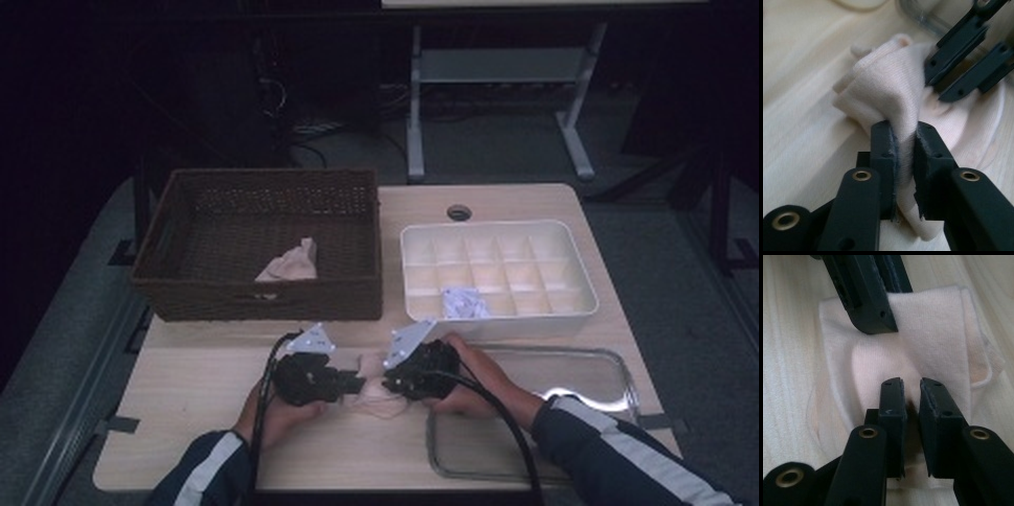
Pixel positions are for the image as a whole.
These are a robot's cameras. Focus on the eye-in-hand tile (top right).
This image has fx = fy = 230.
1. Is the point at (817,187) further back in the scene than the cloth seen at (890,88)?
Yes.
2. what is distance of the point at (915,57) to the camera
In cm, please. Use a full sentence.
The camera depth at the point at (915,57) is 9.4 centimeters.
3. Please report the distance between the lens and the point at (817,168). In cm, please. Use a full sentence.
The range from the camera to the point at (817,168) is 10.8 centimeters.
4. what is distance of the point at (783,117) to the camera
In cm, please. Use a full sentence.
The point at (783,117) lies at roughly 11.5 centimeters from the camera.
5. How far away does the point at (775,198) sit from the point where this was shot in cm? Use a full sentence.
The camera is separated from the point at (775,198) by 9.7 centimeters.
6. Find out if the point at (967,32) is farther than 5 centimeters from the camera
Yes.
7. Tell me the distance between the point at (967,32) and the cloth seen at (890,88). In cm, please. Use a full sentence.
The distance separating the point at (967,32) and the cloth seen at (890,88) is roughly 6.2 centimeters.
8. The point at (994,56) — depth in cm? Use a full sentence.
Seen from the camera, the point at (994,56) lies at a depth of 11.1 centimeters.
